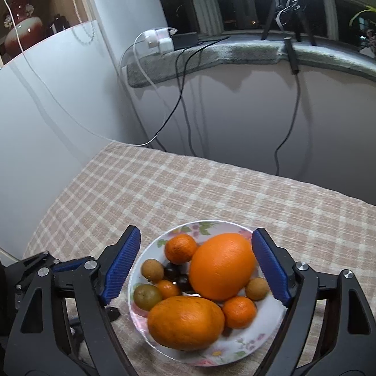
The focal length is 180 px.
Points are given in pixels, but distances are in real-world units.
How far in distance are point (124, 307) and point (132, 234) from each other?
0.171 metres

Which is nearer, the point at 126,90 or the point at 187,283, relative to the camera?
the point at 187,283

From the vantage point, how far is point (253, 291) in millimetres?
146

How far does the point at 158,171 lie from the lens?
1.155ft

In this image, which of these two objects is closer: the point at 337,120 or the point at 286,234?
the point at 286,234

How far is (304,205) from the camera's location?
226 mm

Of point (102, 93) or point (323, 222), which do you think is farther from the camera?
point (102, 93)

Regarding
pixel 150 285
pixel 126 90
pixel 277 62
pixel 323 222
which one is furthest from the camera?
pixel 126 90

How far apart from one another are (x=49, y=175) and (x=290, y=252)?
1.785 feet

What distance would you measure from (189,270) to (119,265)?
114 millimetres

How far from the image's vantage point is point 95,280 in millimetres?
67

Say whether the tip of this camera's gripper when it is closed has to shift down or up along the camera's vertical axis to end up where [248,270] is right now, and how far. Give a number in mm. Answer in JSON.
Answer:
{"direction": "down", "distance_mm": 46}

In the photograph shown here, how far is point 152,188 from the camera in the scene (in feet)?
1.082

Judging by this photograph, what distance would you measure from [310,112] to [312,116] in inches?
0.44

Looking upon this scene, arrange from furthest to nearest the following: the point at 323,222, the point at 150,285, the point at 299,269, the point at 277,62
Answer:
the point at 277,62, the point at 323,222, the point at 150,285, the point at 299,269

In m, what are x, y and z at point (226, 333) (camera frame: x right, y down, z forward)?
(0.040, 0.158, 0.141)

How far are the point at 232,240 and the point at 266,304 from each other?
0.084 meters

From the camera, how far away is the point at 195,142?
53.5cm

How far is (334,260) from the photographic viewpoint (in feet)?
0.526

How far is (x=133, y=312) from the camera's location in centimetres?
16.2

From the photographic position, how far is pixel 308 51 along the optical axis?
0.182 m

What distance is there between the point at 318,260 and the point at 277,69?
1.074 feet

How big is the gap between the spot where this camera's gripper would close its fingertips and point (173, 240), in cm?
6.9

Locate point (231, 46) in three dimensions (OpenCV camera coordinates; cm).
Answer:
(8.0, -27.0, 25.4)

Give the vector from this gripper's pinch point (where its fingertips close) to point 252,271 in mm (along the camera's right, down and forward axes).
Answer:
(56, 50, 23)

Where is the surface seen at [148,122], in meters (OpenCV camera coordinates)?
(-0.137, -0.225, 0.571)

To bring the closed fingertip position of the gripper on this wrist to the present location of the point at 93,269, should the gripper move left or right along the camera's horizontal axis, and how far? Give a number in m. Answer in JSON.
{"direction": "left", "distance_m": 0.052}
